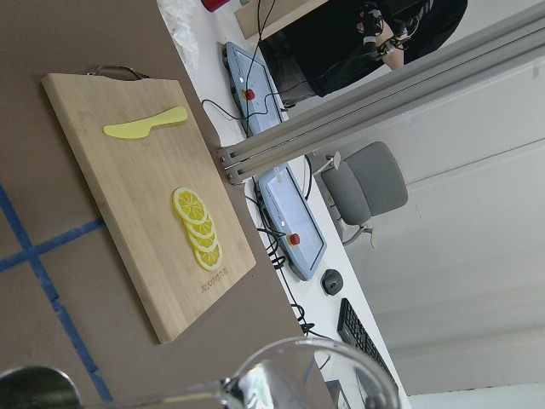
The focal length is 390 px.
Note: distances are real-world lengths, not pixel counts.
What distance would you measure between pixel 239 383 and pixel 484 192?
249.8cm

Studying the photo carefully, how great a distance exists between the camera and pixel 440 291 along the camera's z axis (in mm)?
2611

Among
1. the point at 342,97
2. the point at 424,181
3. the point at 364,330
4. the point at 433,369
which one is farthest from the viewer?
the point at 424,181

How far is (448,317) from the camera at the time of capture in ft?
8.58

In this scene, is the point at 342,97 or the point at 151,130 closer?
the point at 151,130

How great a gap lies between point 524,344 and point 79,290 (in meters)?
2.37

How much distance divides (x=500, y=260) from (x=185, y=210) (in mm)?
2440

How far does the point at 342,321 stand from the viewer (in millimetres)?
1173

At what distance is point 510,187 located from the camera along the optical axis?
227.6 cm

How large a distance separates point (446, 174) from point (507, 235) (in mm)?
515

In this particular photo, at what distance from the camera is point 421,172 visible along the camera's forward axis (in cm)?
243.2

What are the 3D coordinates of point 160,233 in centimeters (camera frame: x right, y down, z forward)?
(-14.2, 3.8, 49.7)

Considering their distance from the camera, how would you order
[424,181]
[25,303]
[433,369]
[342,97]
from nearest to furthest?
[25,303] → [342,97] → [433,369] → [424,181]

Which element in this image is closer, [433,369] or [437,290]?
[433,369]

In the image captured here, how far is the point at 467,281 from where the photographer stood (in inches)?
99.63

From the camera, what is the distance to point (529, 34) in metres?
0.49

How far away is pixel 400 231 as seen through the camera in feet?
8.50

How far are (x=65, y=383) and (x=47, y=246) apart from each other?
25.3cm

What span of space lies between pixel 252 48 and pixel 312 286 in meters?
0.78

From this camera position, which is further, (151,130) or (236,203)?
(236,203)

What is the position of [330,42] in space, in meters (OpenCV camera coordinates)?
(0.209, -0.587, 1.435)

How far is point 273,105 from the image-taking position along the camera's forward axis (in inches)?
47.25

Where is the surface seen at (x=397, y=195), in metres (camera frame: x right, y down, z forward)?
(0.741, -0.046, 2.359)
